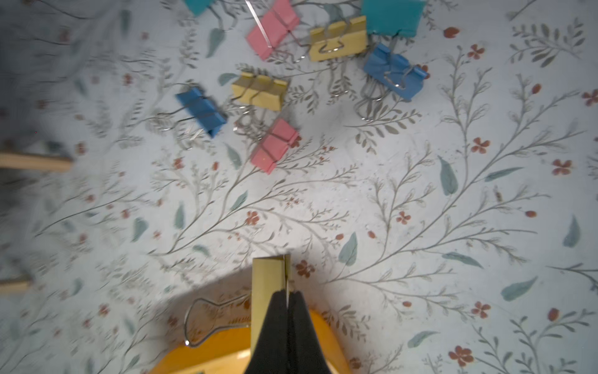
If I want to set a napkin beside the pink clip @ <277, 30> on the side away from the blue binder clip @ <393, 17>, which side of the pink clip @ <277, 30> is that in the image, left or right?
A: right
B: left
B: left
Turn the photo upside down with a half-turn. Is the blue binder clip @ <393, 17> then to the right or left of the pink clip @ <277, 30>?
A: left
B: right
A: left
